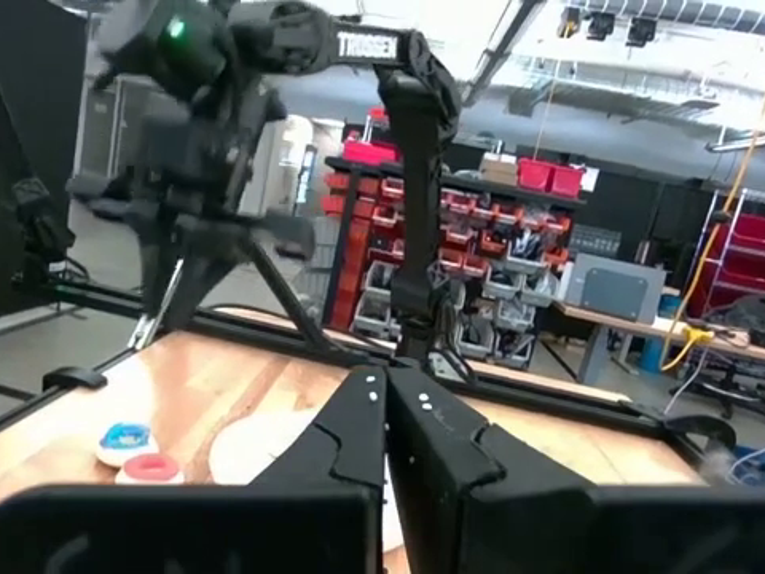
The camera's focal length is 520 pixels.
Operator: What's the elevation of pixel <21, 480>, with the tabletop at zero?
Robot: 0.0cm
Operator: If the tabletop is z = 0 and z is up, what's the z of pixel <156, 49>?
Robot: 31.9cm
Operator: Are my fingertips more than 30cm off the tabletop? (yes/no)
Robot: no
